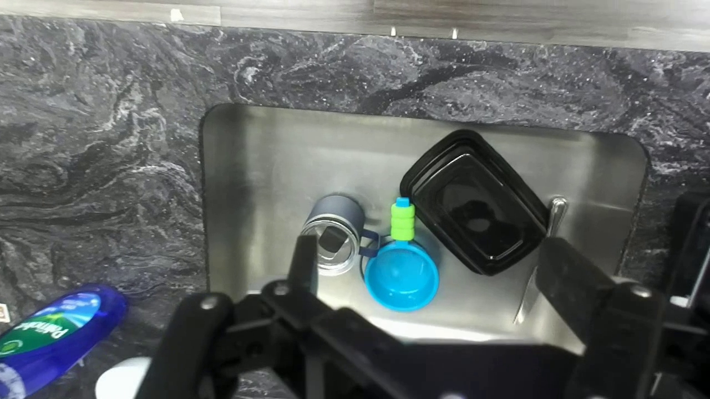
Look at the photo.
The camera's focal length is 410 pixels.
From this photo, how wide is the black container at pixel (481, 211)? Tell me briefly.
The true width of the black container at pixel (481, 211) is 14.8 centimetres.

Depth to the black container at pixel (481, 211), please. Tell me briefly.
The depth of the black container at pixel (481, 211) is 58.9 centimetres.

the depth at the blue bowl? Tell me briefly.
The blue bowl is at a depth of 69.0 centimetres.

What is the true length of the black container at pixel (481, 211), not its size in pixels? Tell me briefly.
The object referred to as the black container at pixel (481, 211) is roughly 21.1 centimetres long.

